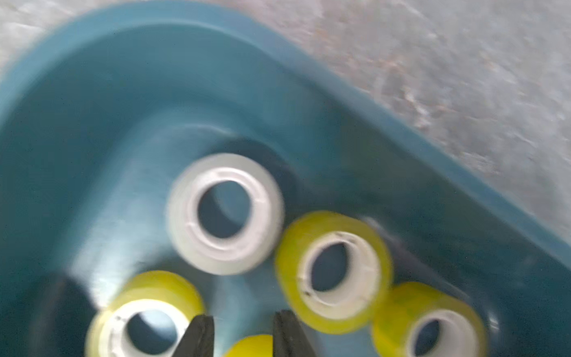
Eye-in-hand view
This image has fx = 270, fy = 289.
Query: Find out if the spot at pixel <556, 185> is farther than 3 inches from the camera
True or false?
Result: true
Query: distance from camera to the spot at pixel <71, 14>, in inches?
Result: 4.3 inches
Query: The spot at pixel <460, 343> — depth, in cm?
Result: 15.0 centimetres
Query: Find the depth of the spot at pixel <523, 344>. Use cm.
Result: 16.5 centimetres
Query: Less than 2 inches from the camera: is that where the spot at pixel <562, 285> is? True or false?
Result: false
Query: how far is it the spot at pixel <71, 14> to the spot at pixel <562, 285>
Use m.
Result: 0.238 metres
